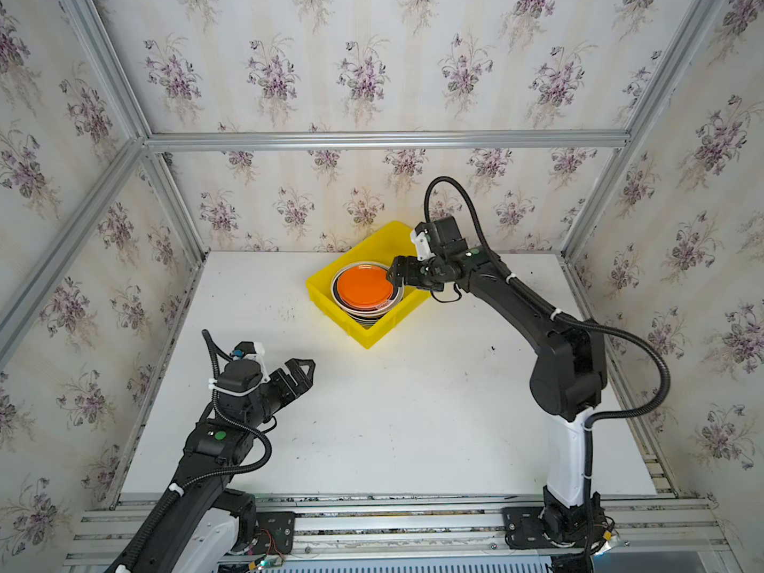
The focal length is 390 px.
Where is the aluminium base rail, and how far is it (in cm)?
(349, 540), 73.8 cm
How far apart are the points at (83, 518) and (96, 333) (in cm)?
35.8
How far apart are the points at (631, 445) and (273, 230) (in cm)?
109.2
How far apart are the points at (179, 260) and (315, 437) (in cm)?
68.4
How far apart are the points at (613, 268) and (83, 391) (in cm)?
131.6
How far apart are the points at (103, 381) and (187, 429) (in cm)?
35.9
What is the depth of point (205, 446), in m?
0.561
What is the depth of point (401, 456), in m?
0.838
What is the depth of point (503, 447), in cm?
85.9
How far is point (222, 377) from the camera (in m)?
0.602
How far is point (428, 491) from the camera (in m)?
0.794
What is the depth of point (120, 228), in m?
0.902
